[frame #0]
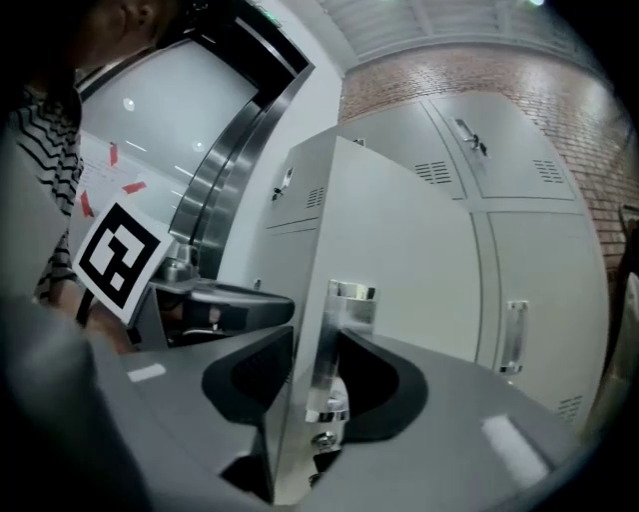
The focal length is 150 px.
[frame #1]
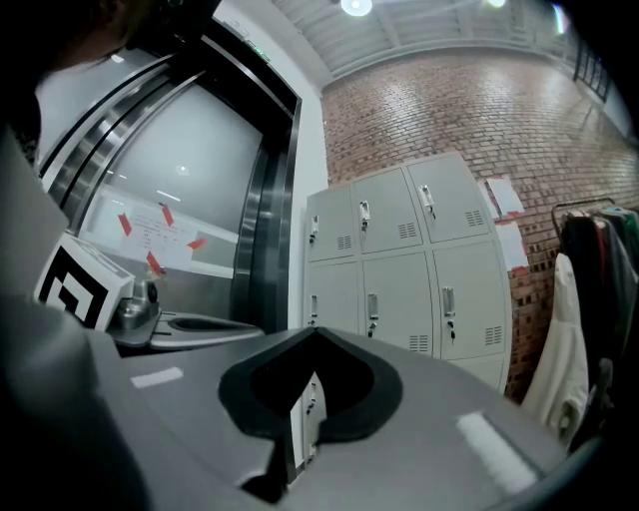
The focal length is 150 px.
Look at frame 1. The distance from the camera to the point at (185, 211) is 21 inches.
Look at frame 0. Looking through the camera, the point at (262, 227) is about 20 inches away.
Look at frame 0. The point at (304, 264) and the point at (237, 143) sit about 30 inches from each other.
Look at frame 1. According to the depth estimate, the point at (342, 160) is 54 inches from the camera.
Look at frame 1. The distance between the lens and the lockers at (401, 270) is 22 inches.
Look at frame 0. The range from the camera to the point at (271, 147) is 23 inches.
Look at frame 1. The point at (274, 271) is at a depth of 26 inches.
